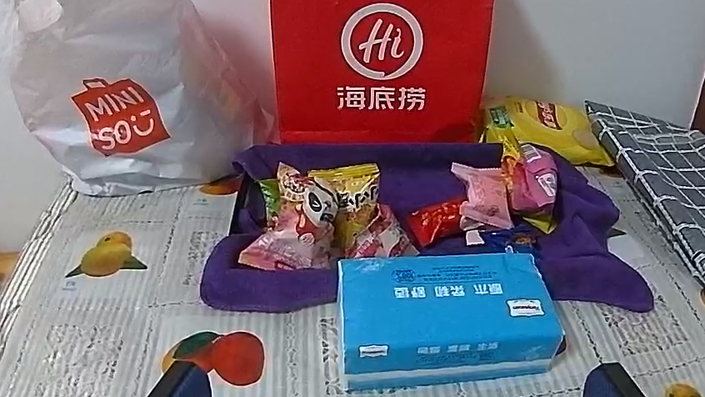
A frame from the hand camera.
Q: The white plastic bag at column 115, row 75 or the blue tissue pack: which is more compact in the real world?
A: The blue tissue pack.
Q: would the red paper bag at column 382, row 33 travel farther from the camera or closer to it on its way to the blue tissue pack?
A: Closer.
Q: Horizontal direction for moving the yellow chip bag at column 544, row 129 to the white plastic bag at column 115, row 75? (left/right)
A: Left.
Q: What horizontal direction, left or right, takes the purple towel at column 590, row 267 to the red paper bag at column 382, row 33 in this picture?
A: Left.
Q: Pretend the robot grabs the blue tissue pack and brings it to the white plastic bag at column 115, row 75. Does the gripper carry it left or right in the frame?
A: Left.
Q: The white plastic bag at column 115, row 75 stays put while the yellow chip bag at column 544, row 129 is moved to it. Is that move closer to the camera or farther from the camera?
A: Closer.
